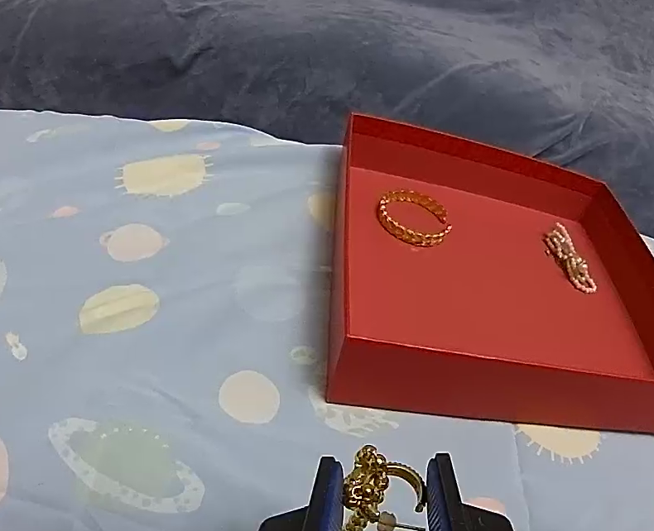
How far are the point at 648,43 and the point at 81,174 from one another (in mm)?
1381

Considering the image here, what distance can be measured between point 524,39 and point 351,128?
0.866 metres

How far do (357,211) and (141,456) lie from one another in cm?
23.6

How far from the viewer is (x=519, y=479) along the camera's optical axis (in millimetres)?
230

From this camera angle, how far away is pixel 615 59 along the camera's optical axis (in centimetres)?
106.3

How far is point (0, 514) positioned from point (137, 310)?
13.0 centimetres

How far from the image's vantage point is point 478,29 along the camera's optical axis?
0.975m

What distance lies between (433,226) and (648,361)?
19.2 cm

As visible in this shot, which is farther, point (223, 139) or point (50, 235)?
point (223, 139)

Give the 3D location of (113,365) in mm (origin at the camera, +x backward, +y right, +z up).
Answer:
(-234, -106, -46)

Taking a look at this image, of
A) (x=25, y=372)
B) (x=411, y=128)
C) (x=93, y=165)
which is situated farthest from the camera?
(x=411, y=128)

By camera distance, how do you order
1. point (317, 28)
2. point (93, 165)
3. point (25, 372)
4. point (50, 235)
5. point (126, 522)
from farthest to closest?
point (317, 28) → point (93, 165) → point (50, 235) → point (25, 372) → point (126, 522)

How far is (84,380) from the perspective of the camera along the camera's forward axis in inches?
8.81

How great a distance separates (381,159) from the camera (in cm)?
42.0

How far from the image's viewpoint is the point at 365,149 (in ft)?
1.364

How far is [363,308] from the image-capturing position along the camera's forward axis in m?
0.303

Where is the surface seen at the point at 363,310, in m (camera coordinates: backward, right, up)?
(-0.300, 0.022, -0.026)

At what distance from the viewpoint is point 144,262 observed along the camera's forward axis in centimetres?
29.2

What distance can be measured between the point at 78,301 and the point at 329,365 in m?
0.143

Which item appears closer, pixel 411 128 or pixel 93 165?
pixel 93 165

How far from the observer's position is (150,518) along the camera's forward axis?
182 millimetres

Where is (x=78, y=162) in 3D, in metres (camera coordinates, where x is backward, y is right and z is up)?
(-0.359, -0.192, 0.085)
